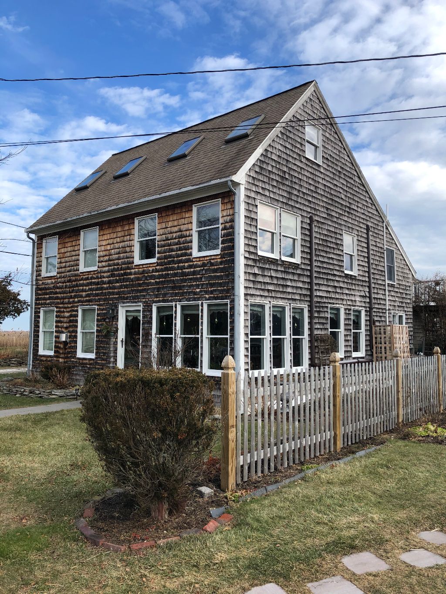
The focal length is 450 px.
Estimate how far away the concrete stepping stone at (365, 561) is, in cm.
351.2
